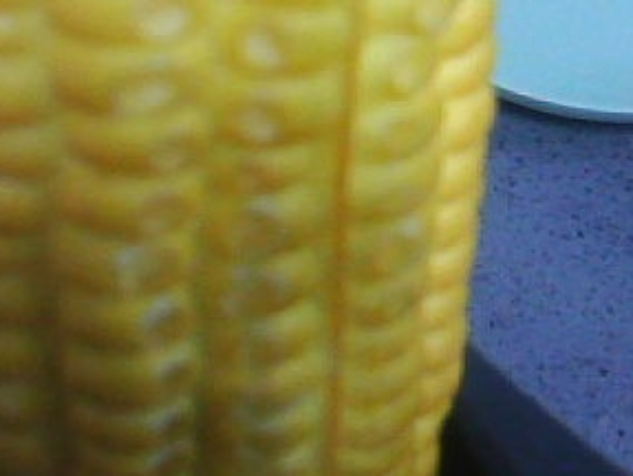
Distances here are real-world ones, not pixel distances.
* **distance the spot at (576, 135) to the spot at (356, 283):** 38.3 centimeters
* **estimated depth of the spot at (431, 122):** 7.7 centimeters
* **which nearer the spot at (184, 135) vs the spot at (479, 360):** The spot at (184, 135)
* **spatial distance the spot at (102, 51) to the spot at (431, 122):** 2.4 centimeters
* **the spot at (576, 135) depth value:** 44.6 centimeters
* **the spot at (479, 360) ↔ the spot at (184, 135) distance:** 4.4 centimeters
* **the spot at (567, 20) z distance from camera:** 47.2 centimeters
* **camera range to the spot at (102, 51):** 6.6 centimeters
